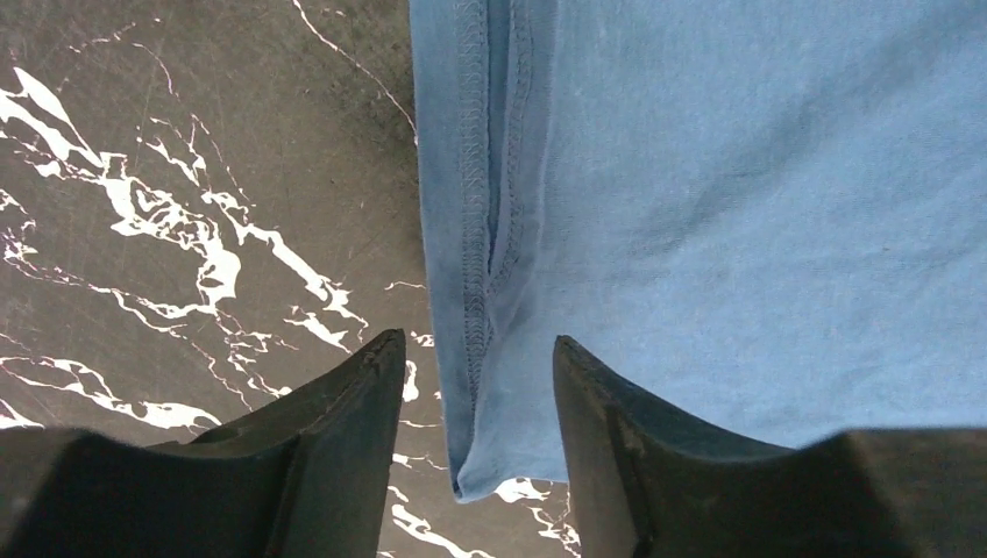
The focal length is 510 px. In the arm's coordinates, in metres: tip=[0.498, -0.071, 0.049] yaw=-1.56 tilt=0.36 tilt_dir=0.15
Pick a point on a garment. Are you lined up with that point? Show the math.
Garment: at (704, 162)
Spot straight below the gripper: (478, 320)
Gap right in the image: about 0.062 m
Gap up in the image: about 0.051 m
Image right, in the arm's axes = (cos(yaw), sin(yaw)) = (cos(-1.56), sin(-1.56)) = (0.011, -1.000)
Image up, in the arm's axes = (-sin(yaw), cos(yaw)) = (1.000, 0.011)
Move = gap right * image right + gap up * image up = 0.062 * (0.011, -1.000) + 0.051 * (1.000, 0.011) = (0.052, -0.061) m
New position = tip + move = (0.498, -0.071) + (0.052, -0.061) = (0.550, -0.132) m
Length of the move = sqrt(0.052^2 + (-0.061)^2) = 0.080 m
Lined up (within 0.02 m)? 0.080 >= 0.02, so no
